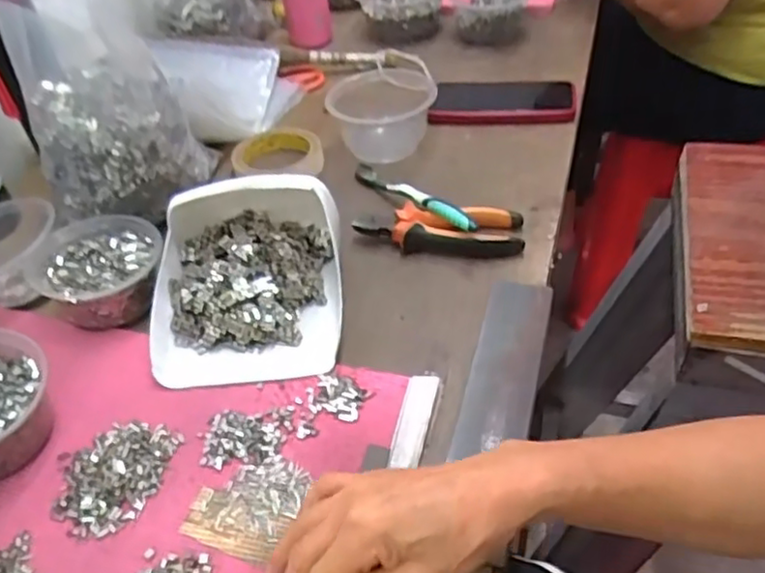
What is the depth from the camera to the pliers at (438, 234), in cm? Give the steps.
Opposite edges: (352, 227), (525, 239)
Real span across the line of sight: about 15.8 cm
Span in the image = sqrt((525 - 352)^2 + (239 - 227)^2) = 173 px
Focal length: about 660 px
Distance from the camera = focal length * real span / span in the image = 660 * 15.8 / 173 = 60.3 cm
